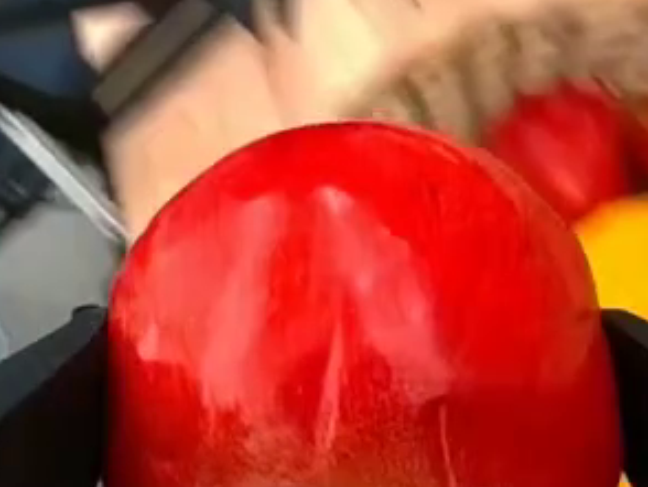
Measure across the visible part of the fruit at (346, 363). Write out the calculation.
Actual size ≈ 6.4 cm
Endpoints: (111, 363), (611, 363)
Apparent size = 611 - 111 = 500 px
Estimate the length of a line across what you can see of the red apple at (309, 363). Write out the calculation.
Actual size ≈ 6.4 cm
Endpoints: (111, 363), (611, 363)
Apparent size = 611 - 111 = 500 px
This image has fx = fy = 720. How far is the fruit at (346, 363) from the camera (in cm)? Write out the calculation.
Distance = focal length · actual size / apparent size = 720 · 6.4 / 500 = 9.2 cm
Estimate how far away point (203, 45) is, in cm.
64.4
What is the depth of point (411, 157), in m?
0.091
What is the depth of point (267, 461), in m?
0.079
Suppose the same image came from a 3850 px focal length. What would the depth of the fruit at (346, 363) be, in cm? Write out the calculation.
Distance = focal length · actual size / apparent size = 3850 · 6.4 / 500 = 49.3 cm
